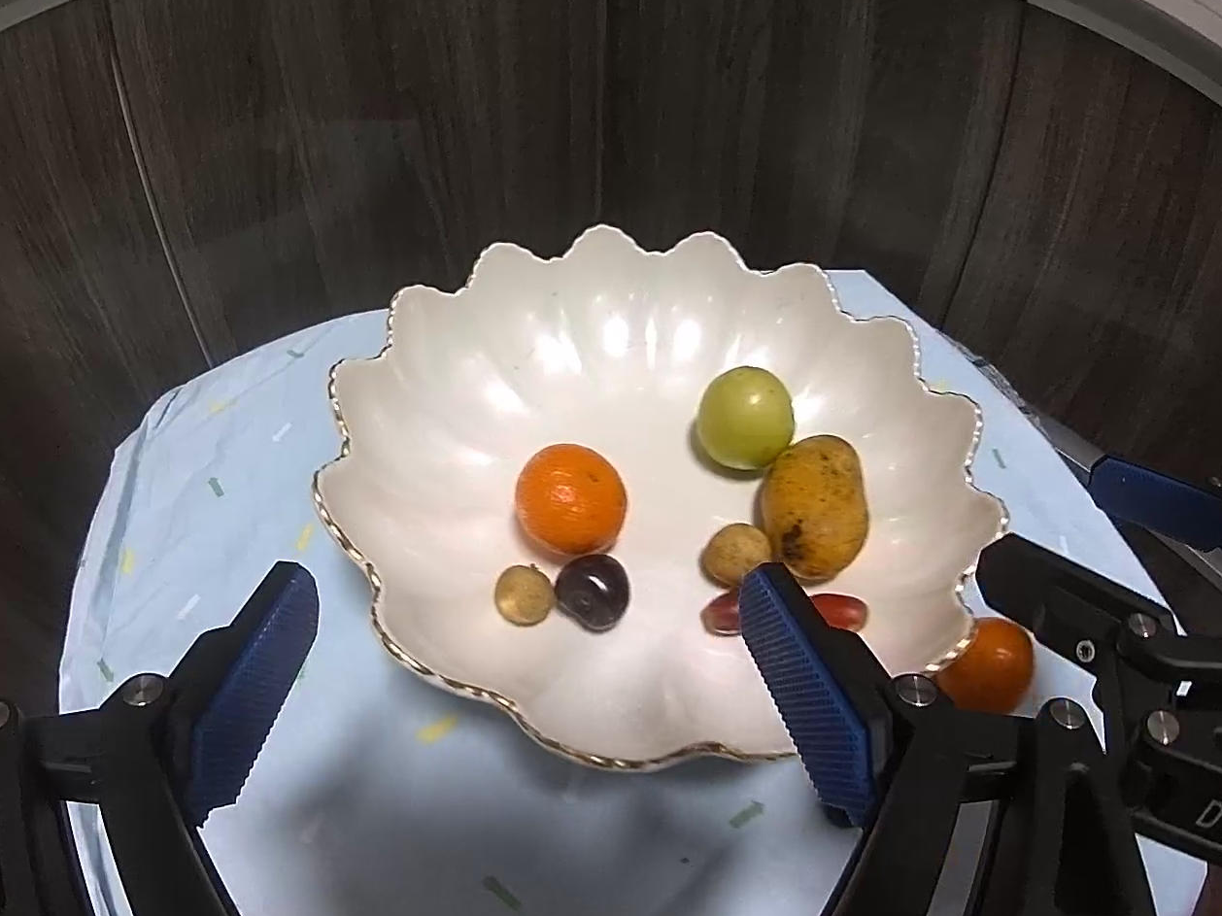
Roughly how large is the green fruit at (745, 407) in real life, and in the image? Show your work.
True size ≈ 4.7 cm
Edges: (745, 366), (745, 469)
Apparent size = 469 - 366 = 103 px
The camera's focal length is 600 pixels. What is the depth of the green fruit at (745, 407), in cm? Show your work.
Distance from the camera = focal length · true size / apparent size = 600 · 4.7 / 103 = 27.4 cm
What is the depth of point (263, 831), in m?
0.160
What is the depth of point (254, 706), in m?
0.079
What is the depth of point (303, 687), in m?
0.206
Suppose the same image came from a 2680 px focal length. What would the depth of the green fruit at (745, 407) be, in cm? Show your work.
Distance from the camera = focal length · true size / apparent size = 2680 · 4.7 / 103 = 122.3 cm
